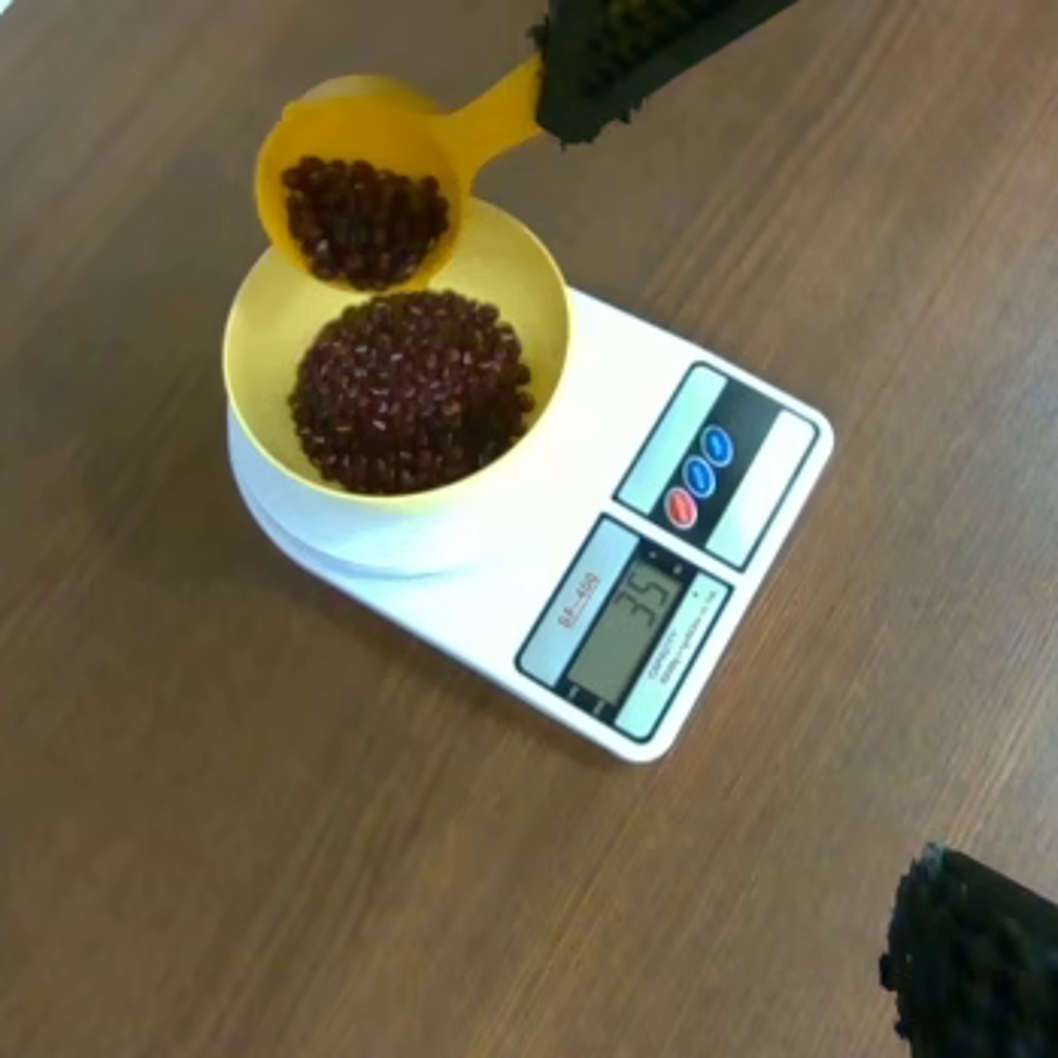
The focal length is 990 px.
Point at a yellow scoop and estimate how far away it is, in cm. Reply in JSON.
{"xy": [368, 119], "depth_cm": 28.2}
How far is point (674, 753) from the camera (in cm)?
35.9
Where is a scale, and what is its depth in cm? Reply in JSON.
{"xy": [577, 580], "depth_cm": 36.1}
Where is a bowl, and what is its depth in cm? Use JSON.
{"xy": [501, 271], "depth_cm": 35.8}
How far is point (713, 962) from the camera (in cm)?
33.6
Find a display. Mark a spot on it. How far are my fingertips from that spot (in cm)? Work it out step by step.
Where the fingertips would meet: pixel (444, 895), depth ≈ 9.5 cm
Display: pixel (638, 610), depth ≈ 35.9 cm
Forward = object depth − fingertip depth = 35.9 − 9.5 = 26.4 cm
Right of the fingertips ≈ 6.8 cm
Down from the fingertips ≈ -1.1 cm
Total distance = √(forward² + right² + down²) = √(26.4² + 6.8² + (-1.1)²) = 27.3 cm
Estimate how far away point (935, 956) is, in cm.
9.1
